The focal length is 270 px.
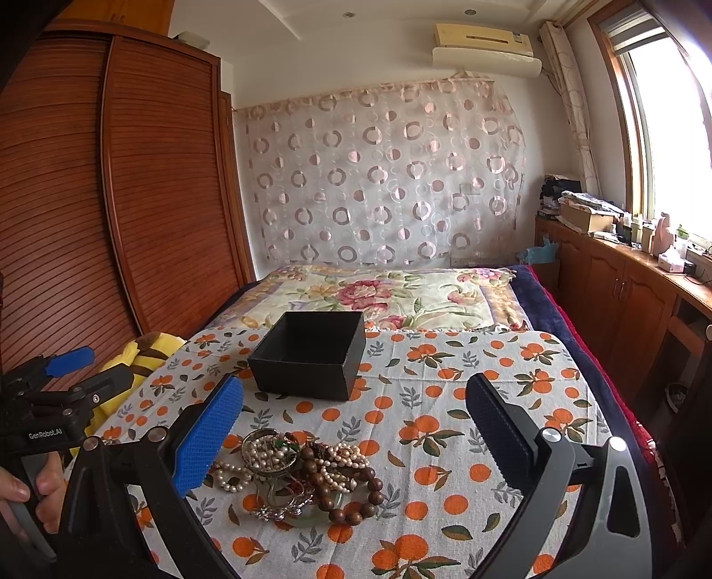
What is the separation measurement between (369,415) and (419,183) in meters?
1.990

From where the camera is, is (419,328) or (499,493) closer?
(499,493)

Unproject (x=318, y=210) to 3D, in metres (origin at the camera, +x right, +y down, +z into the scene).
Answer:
(-0.301, -0.738, 2.163)

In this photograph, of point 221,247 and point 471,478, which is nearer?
point 471,478

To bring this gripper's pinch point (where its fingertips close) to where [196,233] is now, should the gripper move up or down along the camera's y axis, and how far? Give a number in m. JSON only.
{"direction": "up", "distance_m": 0.346}

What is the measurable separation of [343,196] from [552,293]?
1.745 m

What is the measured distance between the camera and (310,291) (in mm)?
1346

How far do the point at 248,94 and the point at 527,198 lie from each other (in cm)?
255.3

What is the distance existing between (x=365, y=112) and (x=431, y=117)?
20.08 inches

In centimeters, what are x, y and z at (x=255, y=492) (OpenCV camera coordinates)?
(-9.6, 18.5, 20.5)

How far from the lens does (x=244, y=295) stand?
128.7cm

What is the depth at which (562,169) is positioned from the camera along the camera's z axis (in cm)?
157.8

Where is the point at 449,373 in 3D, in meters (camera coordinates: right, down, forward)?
(0.123, 0.095, 0.336)

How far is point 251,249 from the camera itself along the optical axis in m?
2.404

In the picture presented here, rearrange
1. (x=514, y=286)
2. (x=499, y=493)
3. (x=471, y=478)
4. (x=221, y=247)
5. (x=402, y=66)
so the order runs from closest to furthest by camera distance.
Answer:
(x=499, y=493) < (x=471, y=478) < (x=514, y=286) < (x=221, y=247) < (x=402, y=66)

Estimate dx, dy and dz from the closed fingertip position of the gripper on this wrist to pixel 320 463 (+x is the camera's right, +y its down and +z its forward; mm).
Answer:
(-33, 113, 90)

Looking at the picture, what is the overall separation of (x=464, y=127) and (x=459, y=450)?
2160 mm

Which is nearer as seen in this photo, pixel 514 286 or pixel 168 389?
pixel 168 389

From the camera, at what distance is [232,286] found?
4.491ft

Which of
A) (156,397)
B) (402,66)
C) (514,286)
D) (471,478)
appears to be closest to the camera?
(471,478)

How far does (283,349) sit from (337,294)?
909mm

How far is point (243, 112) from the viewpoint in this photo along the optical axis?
1868mm

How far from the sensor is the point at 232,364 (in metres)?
0.404

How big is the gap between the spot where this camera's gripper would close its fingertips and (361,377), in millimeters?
234

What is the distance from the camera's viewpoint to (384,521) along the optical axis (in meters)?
0.173

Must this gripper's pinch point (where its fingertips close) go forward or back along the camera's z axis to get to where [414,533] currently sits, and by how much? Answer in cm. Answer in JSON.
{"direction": "forward", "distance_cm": 2.9}

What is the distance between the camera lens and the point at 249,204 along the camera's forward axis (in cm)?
222.9
